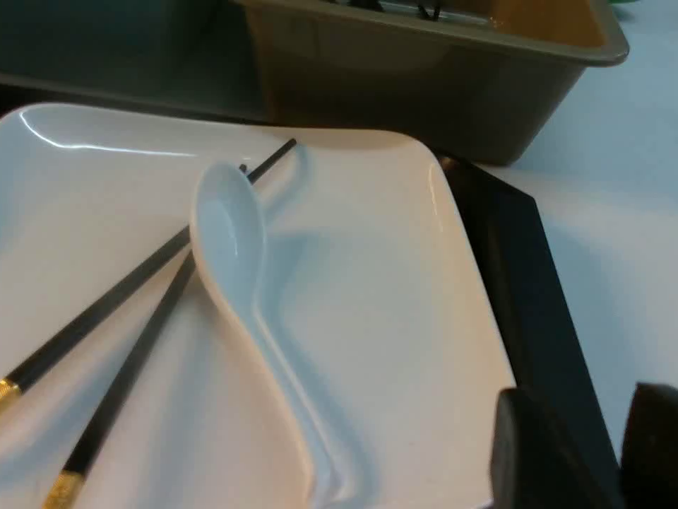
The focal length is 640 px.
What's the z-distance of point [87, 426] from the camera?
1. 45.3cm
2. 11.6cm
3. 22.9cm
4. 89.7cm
3
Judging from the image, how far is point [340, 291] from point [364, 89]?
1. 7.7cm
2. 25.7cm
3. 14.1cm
3
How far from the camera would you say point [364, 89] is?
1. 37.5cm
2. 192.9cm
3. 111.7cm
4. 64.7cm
1
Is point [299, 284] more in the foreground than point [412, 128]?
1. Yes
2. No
1
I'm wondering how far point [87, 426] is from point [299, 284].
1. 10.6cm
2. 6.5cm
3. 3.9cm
1
